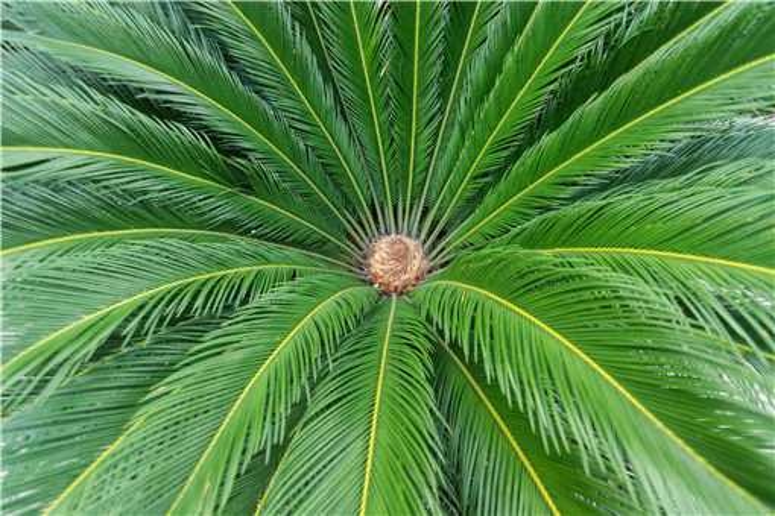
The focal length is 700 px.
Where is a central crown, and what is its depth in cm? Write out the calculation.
Position in the image: (395, 263)
Opposite edges: (366, 264), (427, 263)
Size in pixels = √((427 - 366)² + (264 - 263)²) = 61 px
True size ≈ 14.0 cm
Distance = focal length · true size / size in pixels = 700 · 14.0 / 61 = 160.7 cm
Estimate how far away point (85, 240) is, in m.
1.18
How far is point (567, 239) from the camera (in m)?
1.20
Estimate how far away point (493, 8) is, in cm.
148.2
